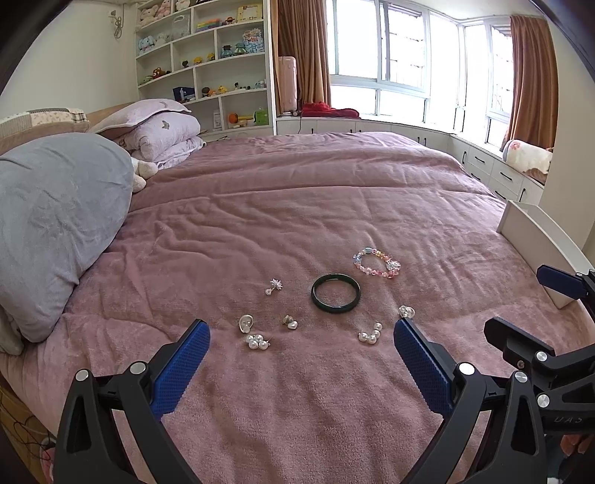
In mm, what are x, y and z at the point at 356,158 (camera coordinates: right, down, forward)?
(214, -375, 791)

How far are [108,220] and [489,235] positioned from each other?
99.0cm

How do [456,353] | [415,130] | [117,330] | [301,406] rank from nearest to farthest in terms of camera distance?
[301,406] → [456,353] → [117,330] → [415,130]

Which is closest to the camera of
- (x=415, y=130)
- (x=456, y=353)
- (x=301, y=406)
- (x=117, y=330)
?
(x=301, y=406)

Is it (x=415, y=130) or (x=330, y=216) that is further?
(x=415, y=130)

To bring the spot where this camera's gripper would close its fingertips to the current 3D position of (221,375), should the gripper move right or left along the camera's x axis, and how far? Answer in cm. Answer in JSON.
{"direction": "left", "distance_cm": 9.0}

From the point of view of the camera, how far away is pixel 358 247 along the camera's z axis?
417 millimetres

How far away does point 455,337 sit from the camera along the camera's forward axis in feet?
0.821

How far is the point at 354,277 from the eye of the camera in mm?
361

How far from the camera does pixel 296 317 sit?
308 mm

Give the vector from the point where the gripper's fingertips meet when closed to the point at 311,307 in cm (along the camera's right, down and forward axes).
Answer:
(1.6, 3.7, 19.0)

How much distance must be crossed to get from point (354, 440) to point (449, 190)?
2.582ft

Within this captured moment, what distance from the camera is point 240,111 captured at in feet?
4.739

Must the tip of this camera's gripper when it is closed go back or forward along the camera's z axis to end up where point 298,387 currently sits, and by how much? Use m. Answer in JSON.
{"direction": "forward", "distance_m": 0.081}

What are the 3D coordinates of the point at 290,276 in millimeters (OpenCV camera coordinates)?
(-16, 31, 371)

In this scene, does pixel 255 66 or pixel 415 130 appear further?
pixel 415 130

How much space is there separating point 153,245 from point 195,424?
45.7 cm

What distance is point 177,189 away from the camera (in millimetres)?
703

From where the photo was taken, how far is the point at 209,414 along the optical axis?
0.180m

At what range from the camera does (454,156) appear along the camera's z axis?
1748mm

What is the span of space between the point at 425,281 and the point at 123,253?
676 millimetres

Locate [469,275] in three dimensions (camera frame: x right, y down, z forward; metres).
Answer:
(0.316, 0.034, 0.340)

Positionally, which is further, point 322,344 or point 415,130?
point 415,130

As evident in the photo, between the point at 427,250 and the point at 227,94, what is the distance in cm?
165.1

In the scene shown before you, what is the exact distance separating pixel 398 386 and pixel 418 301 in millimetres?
153

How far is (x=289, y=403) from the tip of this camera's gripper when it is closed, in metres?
0.130

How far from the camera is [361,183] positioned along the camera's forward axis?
66.3 cm
